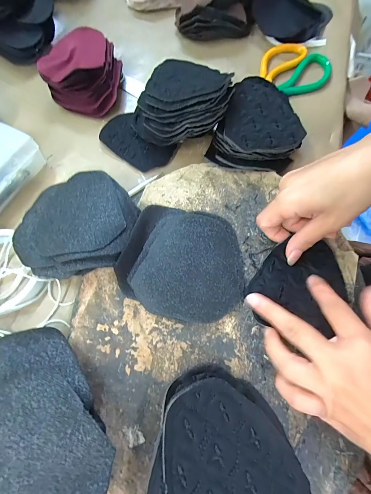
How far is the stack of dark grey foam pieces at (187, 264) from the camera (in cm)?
25.7
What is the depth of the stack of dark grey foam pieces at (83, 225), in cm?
26.7
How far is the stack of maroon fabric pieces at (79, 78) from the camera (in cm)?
35.9
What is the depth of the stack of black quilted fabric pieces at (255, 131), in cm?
31.2
